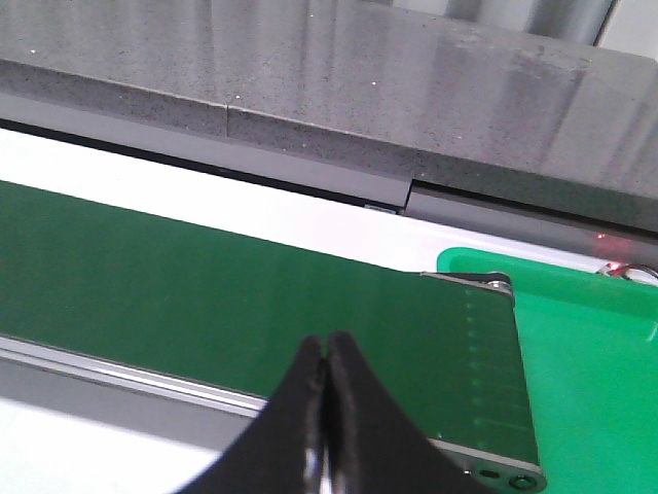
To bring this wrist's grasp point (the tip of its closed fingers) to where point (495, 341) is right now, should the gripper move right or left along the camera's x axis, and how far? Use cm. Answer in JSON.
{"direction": "right", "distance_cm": 12.1}

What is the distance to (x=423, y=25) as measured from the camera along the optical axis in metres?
0.947

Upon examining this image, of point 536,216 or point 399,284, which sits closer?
point 399,284

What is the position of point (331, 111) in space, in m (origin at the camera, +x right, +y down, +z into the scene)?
(0.007, -0.143, 0.588)

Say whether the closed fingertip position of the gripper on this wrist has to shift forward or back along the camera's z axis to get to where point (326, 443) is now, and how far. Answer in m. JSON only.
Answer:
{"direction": "back", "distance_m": 0.019}

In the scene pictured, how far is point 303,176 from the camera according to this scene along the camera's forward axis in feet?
1.986

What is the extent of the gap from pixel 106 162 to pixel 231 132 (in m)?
0.160

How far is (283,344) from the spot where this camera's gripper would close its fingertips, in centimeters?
23.3

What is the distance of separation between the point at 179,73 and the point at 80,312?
0.363 m

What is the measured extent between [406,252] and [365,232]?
0.052 metres

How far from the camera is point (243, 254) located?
409 millimetres

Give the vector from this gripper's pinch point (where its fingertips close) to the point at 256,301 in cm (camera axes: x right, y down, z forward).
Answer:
(-5.4, 1.6, 25.4)

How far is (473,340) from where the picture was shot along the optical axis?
370 mm

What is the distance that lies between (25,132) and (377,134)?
1.424 ft

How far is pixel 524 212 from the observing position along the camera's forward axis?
0.583m

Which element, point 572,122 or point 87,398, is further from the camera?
point 572,122

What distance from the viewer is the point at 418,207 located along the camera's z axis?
60.2cm

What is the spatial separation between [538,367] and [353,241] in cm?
21.9

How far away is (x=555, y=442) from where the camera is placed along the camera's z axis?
39.0 cm

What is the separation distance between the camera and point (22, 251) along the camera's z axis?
14.82 inches

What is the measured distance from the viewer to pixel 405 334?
14.41 inches

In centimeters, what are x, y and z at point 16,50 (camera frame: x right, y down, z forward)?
(-35.5, -21.2, 58.7)

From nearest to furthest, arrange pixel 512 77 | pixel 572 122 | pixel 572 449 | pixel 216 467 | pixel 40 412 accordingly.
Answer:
pixel 216 467
pixel 40 412
pixel 572 449
pixel 572 122
pixel 512 77

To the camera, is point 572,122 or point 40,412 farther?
point 572,122

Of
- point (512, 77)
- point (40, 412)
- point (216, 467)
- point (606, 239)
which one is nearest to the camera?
point (216, 467)

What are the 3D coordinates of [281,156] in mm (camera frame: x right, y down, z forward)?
(-53, -93, 602)

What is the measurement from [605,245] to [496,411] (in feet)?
1.153
